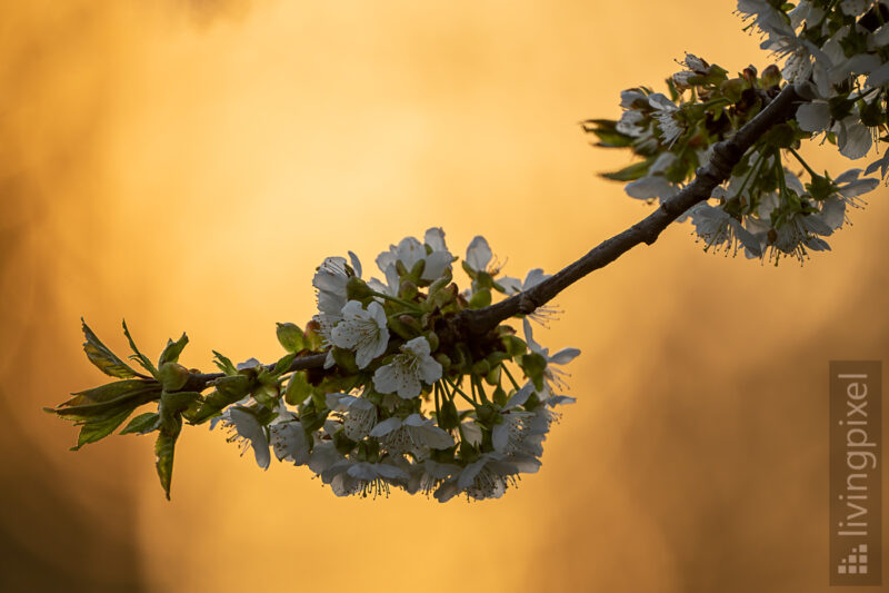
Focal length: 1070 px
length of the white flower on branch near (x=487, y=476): 1.7 in.
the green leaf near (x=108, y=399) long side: 1.5 in.
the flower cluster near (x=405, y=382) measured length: 5.6 in.
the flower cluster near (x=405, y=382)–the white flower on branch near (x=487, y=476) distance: 2.4 in.
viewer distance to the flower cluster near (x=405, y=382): 15.3 in.
